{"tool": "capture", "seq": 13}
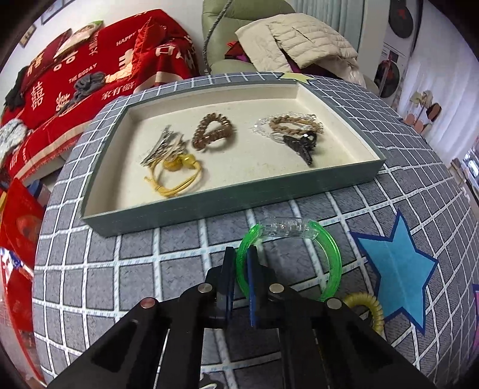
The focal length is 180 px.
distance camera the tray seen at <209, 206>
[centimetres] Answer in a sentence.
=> The scene depth at the tray seen at <209, 206> is 13.4 cm.
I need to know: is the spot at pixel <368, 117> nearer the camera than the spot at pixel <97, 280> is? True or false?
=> false
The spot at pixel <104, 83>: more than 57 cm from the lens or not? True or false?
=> true
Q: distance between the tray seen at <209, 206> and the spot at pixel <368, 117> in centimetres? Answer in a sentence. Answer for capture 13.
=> Going straight from the tray seen at <209, 206> to the spot at pixel <368, 117> covers 34.7 cm.
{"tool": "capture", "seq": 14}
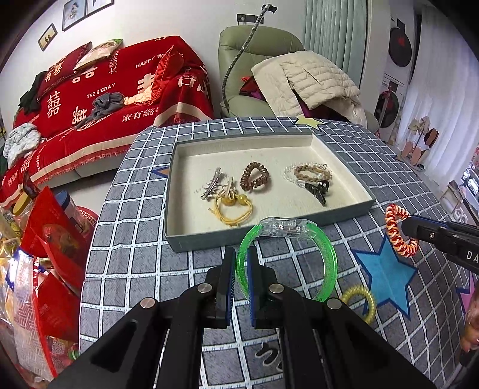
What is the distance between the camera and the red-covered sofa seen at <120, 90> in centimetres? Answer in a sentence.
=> From the lens, the red-covered sofa seen at <120, 90> is about 104.2 cm away.
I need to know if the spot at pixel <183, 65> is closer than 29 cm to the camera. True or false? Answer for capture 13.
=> false
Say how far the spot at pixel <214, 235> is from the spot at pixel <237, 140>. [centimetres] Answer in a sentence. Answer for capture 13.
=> In the real scene, the spot at pixel <214, 235> and the spot at pixel <237, 140> are separated by 11.5 cm, point to point.
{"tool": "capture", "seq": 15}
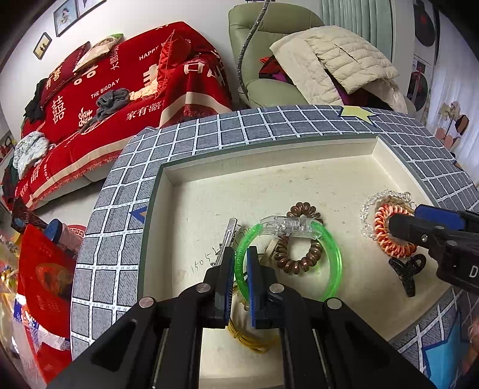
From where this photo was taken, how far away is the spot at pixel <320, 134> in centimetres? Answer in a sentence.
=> Looking through the camera, the spot at pixel <320, 134> is about 25.4 cm away.
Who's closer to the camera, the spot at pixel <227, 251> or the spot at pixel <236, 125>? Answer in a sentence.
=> In this photo, of the spot at pixel <227, 251> and the spot at pixel <236, 125>, the one closer to the camera is the spot at pixel <227, 251>.
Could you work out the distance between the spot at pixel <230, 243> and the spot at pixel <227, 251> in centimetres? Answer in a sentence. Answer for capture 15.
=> In the real scene, the spot at pixel <230, 243> and the spot at pixel <227, 251> are separated by 3.4 cm, point to point.
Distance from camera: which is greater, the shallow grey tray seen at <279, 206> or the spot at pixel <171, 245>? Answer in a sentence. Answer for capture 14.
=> In terms of distance to the camera, between the shallow grey tray seen at <279, 206> and the spot at pixel <171, 245> the larger belongs to the shallow grey tray seen at <279, 206>.
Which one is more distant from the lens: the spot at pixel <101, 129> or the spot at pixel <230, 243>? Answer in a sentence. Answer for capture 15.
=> As for the spot at pixel <101, 129> and the spot at pixel <230, 243>, the farther away is the spot at pixel <101, 129>.
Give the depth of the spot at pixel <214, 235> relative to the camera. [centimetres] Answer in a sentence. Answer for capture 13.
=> The scene depth at the spot at pixel <214, 235> is 13.9 cm.
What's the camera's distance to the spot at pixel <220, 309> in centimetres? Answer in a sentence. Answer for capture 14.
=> The range from the camera to the spot at pixel <220, 309> is 6.9 cm.
